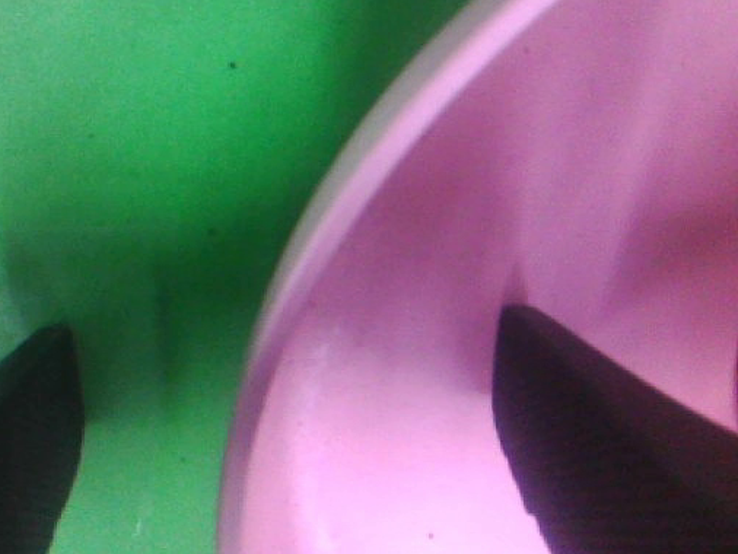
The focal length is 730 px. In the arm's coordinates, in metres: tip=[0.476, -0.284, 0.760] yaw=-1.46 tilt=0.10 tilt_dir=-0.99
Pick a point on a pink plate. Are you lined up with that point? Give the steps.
Pink plate: at (544, 164)
Where the gripper would land: (273, 369)
Error right in the image ≈ 0.039 m
Error up in the image ≈ 0.037 m
Image right, in the arm's axes = (cos(yaw), sin(yaw)) = (cos(-1.46), sin(-1.46)) = (0.111, -0.994)
Image up, in the arm's axes = (-sin(yaw), cos(yaw)) = (0.994, 0.111)
Move = error right × image right + error up × image up = 0.039 × (0.111, -0.994) + 0.037 × (0.994, 0.111) = (0.041, -0.035) m
New position = tip + move = (0.476, -0.284) + (0.041, -0.035) = (0.517, -0.319) m
Distance to move = √(0.041² + (-0.035)²) = 0.054 m
Lined up (within 0.02 m)? 0.054 ≥ 0.02, so no
